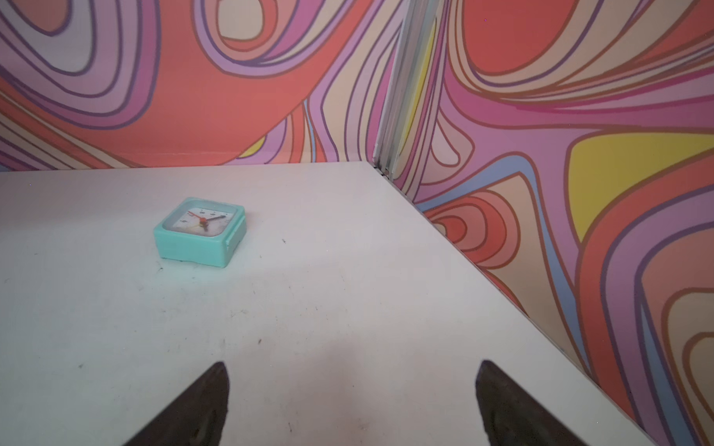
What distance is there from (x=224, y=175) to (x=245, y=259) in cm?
17.0

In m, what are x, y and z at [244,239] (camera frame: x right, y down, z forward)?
(-0.120, 0.017, 0.275)

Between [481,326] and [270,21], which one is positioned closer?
[481,326]

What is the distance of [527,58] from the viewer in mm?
297

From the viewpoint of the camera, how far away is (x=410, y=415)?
0.576 feet

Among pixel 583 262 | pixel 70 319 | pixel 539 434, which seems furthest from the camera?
pixel 583 262

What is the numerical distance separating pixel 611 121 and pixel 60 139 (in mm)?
612

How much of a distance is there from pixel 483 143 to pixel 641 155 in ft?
0.50

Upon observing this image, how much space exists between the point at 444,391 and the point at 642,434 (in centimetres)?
14.5

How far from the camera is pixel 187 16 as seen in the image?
32.1cm

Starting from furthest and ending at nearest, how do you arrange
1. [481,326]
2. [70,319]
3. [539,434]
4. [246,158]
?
[246,158] → [481,326] → [70,319] → [539,434]

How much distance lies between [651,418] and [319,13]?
55.8cm

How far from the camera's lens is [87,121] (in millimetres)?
328

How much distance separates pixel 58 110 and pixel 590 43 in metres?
0.58

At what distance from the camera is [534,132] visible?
0.979 feet

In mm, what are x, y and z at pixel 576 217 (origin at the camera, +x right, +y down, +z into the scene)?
(221, -5, 271)

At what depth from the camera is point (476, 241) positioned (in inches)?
15.01

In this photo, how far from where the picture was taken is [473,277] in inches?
11.57

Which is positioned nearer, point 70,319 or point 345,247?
point 70,319

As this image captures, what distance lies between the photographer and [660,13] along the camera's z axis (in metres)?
0.21

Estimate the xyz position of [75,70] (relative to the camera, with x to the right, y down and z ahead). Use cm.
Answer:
(-33.4, -17.0, 30.2)

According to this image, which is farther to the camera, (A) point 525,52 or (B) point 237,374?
(A) point 525,52

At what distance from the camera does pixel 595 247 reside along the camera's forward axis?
0.26 metres
